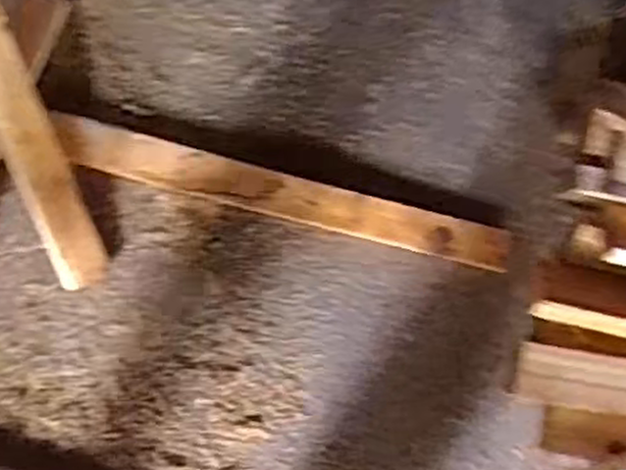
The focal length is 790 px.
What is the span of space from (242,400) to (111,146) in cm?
28.4

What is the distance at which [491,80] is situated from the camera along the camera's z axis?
0.843 m

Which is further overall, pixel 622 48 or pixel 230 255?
pixel 230 255

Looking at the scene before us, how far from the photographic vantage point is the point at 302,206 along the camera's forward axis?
2.523 ft

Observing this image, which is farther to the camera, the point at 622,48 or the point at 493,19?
the point at 493,19

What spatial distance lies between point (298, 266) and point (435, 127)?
20.6 cm

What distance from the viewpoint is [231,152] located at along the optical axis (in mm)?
795

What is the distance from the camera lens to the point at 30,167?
0.703 meters

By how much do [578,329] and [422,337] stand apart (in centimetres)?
24.6

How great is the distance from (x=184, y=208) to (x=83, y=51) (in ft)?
0.595

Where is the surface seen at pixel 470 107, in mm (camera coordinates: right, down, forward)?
(166, -134, 842)

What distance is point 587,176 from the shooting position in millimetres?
543

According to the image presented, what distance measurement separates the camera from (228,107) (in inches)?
30.85

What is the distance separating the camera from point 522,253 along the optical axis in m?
0.844

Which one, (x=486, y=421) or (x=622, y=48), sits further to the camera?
(x=486, y=421)

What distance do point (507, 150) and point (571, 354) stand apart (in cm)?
32.0

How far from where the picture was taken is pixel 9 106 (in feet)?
2.270

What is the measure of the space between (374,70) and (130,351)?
0.376 metres

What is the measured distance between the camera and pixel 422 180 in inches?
33.00

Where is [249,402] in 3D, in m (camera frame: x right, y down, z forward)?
(-0.064, 0.170, 0.792)

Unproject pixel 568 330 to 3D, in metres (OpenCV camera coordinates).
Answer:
(0.187, 0.070, 0.586)
